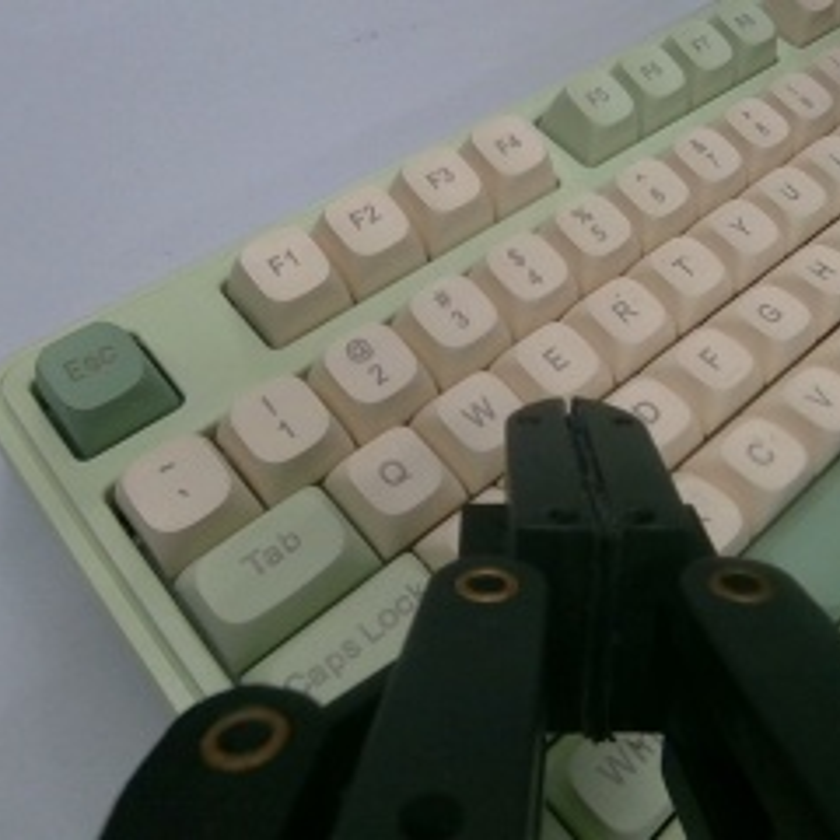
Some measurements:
The real width of the green Esc key at x=103, y=386 is roughly 1.7 centimetres.
The green Esc key at x=103, y=386 appears at a camera distance of 12.5 centimetres.
